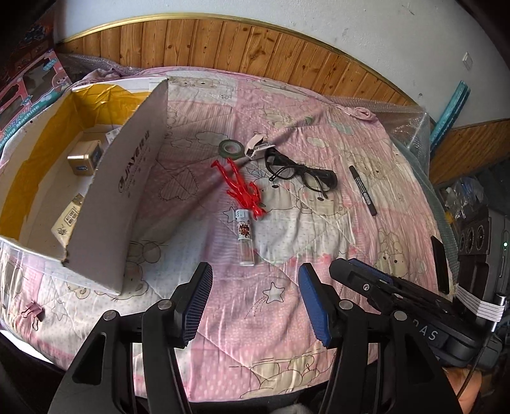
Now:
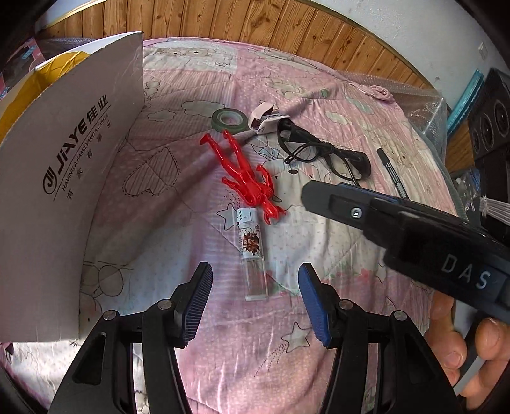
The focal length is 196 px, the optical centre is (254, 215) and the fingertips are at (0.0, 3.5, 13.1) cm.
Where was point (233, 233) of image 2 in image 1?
[233, 224]
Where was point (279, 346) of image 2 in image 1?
[261, 297]
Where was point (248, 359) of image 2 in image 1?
[240, 303]
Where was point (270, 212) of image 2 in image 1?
[257, 213]
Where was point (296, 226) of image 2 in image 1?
[275, 222]
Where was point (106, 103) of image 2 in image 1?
[148, 136]
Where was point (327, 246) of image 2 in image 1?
[296, 236]
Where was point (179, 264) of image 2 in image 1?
[199, 242]
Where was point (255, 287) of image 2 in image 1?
[246, 258]
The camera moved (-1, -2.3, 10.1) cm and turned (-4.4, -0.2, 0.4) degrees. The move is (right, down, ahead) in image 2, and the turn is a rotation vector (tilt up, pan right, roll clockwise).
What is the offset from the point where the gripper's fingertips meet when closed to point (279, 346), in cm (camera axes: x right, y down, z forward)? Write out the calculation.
In image 1: (261, 297)
Lens distortion: too large to triangulate
Estimated depth ≈ 13.4 cm
Right of the camera ≈ 2.1 cm
Down from the camera ≈ 10.7 cm
From the fingertips = (right, down, depth) - fingertips = (2.1, 10.7, 13.4) - (0.0, 3.5, 13.1) = (2.1, 7.2, 0.3) cm
Between the fingers? no
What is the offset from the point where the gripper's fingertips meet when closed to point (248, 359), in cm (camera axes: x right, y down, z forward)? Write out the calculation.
In image 1: (240, 303)
Lens distortion: too large to triangulate
Estimated depth ≈ 12.4 cm
Right of the camera ≈ -0.5 cm
Down from the camera ≈ 11.3 cm
From the fingertips = (right, down, depth) - fingertips = (-0.5, 11.3, 12.4) - (0.0, 3.5, 13.1) = (-0.5, 7.8, -0.7) cm
Between the fingers? no
